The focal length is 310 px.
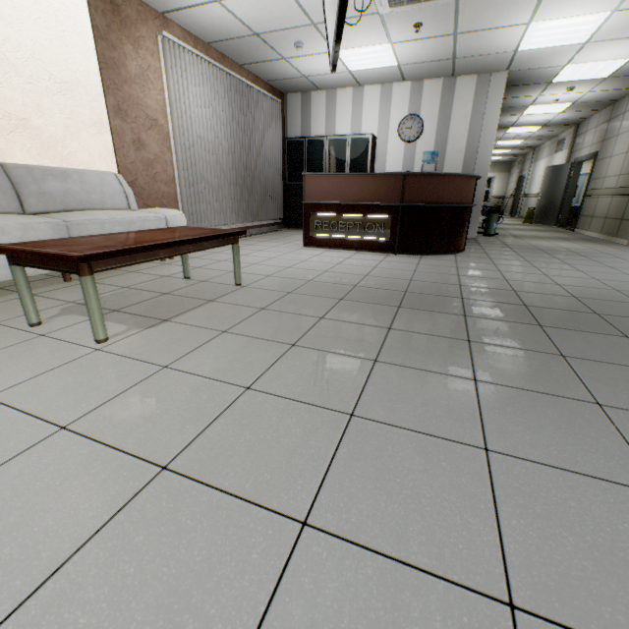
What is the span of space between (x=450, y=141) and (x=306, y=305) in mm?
6668

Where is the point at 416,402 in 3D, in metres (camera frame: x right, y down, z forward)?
(0.45, 0.39, 1.39)

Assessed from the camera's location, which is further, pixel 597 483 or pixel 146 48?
pixel 146 48

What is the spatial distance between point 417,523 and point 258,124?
797cm

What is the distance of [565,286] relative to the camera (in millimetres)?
3350

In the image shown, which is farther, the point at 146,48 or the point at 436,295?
the point at 146,48

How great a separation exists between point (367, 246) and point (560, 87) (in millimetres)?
6622

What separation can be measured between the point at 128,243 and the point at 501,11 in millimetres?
5777

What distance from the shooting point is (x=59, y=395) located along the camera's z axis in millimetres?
1394

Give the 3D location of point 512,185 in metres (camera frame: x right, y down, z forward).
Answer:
(12.45, -8.12, 19.77)

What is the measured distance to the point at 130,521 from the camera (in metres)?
0.86

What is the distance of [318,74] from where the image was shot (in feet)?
21.9

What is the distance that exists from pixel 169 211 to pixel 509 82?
774 cm

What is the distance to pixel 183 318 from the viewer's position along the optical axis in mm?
2279

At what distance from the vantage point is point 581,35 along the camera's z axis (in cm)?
494

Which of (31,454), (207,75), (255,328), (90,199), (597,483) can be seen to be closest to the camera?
(597,483)

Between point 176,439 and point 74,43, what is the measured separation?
4901 mm

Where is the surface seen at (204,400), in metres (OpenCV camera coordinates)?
(-0.48, 0.38, 1.38)

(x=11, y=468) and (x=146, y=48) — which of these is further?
(x=146, y=48)

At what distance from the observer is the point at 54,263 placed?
1.80 meters

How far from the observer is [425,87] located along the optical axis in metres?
6.95

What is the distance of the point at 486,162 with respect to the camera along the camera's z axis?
274 inches

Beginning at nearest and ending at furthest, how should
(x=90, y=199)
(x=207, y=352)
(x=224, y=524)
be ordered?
1. (x=224, y=524)
2. (x=207, y=352)
3. (x=90, y=199)
